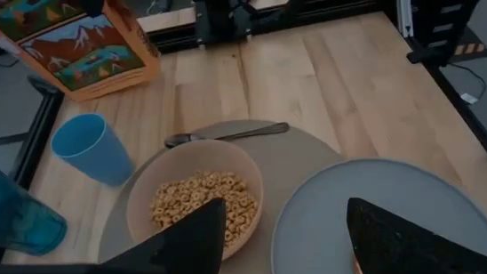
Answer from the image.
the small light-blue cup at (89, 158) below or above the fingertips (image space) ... Above
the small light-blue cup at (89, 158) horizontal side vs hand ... Left
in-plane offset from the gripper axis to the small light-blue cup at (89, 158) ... 25 cm left, then 7 cm down
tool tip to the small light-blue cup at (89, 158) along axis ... 27 cm
